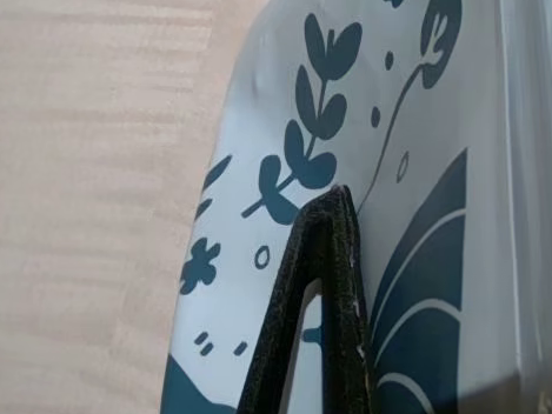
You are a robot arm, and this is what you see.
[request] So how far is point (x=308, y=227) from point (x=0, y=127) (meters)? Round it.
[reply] I'd say 0.15 meters.
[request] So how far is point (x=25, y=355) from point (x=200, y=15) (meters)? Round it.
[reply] I'd say 0.12 meters.
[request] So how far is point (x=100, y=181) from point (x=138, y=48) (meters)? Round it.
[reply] I'd say 0.05 meters.
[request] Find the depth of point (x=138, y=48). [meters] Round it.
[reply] 0.25 meters.
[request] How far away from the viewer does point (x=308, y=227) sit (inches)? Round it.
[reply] Estimated at 5 inches.
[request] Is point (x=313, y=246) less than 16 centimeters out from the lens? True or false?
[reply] true
